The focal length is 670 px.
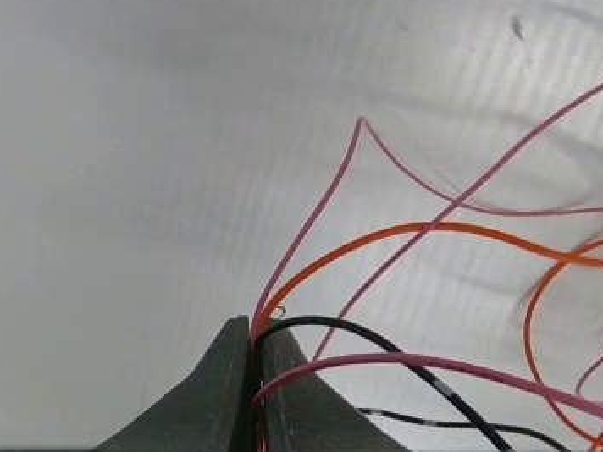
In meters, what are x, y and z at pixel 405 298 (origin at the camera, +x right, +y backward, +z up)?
(0.035, -0.237, -0.026)

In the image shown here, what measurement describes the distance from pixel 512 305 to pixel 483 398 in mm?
40

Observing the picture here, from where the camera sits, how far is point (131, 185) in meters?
0.23

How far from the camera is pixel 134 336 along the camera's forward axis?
9.95 inches

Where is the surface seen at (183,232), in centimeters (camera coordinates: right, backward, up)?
(-4.4, -23.4, -0.3)

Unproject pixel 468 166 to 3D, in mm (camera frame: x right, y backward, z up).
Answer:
(52, -218, 19)

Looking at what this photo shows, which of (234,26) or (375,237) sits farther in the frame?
(375,237)

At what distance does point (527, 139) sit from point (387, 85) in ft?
0.15

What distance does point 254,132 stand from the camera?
0.22 metres

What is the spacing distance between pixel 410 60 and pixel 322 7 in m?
0.03

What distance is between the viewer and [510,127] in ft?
0.70

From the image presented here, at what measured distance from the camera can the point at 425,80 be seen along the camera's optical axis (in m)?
0.21

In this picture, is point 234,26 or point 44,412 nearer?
point 234,26

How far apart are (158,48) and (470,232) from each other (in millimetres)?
119

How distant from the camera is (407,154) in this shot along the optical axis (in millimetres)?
218

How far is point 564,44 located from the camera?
202 millimetres

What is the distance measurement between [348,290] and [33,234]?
11.8 cm

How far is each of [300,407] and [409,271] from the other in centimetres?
14.6

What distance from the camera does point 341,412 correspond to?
0.09 meters

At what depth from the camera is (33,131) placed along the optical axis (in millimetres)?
225

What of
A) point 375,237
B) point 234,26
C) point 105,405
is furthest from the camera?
point 105,405

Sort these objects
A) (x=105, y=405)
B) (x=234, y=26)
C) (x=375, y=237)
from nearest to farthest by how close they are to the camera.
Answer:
(x=234, y=26), (x=375, y=237), (x=105, y=405)
